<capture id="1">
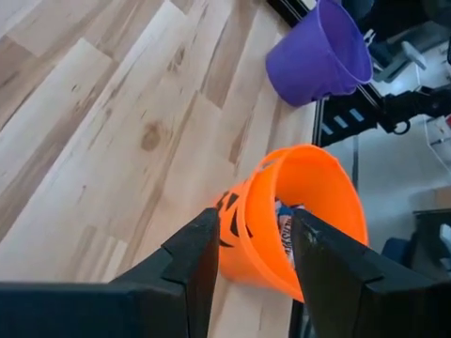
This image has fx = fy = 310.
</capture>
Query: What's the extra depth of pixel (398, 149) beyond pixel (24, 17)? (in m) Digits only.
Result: 3.009
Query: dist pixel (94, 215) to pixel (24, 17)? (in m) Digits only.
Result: 0.192
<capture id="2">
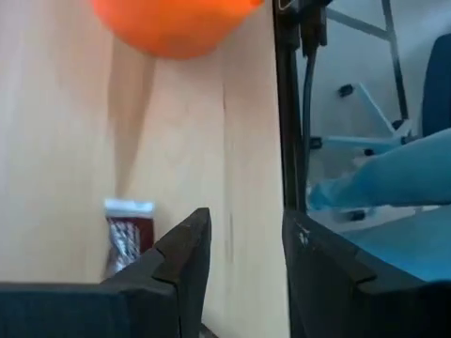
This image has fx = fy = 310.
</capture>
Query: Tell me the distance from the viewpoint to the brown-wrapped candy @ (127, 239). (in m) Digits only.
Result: 0.173
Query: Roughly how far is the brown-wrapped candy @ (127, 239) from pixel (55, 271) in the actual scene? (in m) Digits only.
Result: 0.041
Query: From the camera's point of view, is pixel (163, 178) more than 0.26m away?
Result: no
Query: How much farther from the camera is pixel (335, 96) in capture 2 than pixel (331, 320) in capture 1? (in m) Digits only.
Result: 1.486
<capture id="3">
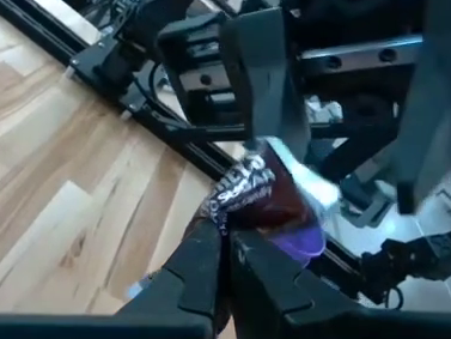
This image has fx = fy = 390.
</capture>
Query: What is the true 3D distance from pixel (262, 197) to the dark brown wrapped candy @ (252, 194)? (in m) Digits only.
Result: 0.003
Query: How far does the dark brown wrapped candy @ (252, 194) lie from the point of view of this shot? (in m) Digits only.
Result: 0.107
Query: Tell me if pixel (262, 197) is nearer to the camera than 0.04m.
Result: no
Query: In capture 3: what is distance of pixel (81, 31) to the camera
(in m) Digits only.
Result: 0.689
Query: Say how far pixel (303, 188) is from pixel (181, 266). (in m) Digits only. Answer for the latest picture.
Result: 0.048
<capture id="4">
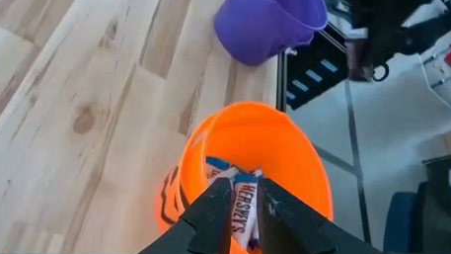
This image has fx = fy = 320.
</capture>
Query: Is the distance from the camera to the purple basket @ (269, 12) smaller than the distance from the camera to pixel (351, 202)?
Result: yes
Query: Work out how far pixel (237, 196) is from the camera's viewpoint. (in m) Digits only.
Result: 0.316
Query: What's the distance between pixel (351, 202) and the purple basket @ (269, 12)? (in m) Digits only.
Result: 1.948
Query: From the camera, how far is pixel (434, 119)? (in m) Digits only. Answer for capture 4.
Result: 3.788
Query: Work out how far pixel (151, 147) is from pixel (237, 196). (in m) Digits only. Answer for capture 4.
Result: 0.109
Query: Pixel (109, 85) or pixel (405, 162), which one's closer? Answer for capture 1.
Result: pixel (109, 85)
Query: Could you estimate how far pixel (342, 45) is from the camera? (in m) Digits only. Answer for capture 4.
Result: 0.742
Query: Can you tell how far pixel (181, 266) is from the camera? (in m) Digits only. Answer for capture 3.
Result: 0.075
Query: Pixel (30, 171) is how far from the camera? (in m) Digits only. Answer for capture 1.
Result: 0.245
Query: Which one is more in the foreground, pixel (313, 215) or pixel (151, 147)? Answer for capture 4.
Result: pixel (313, 215)
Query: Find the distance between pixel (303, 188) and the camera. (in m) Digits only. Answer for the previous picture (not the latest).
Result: 0.110
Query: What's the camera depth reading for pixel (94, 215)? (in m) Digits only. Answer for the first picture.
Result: 0.267
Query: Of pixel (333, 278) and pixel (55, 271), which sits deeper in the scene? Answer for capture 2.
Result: pixel (55, 271)
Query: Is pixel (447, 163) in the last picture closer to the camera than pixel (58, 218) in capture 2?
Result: no
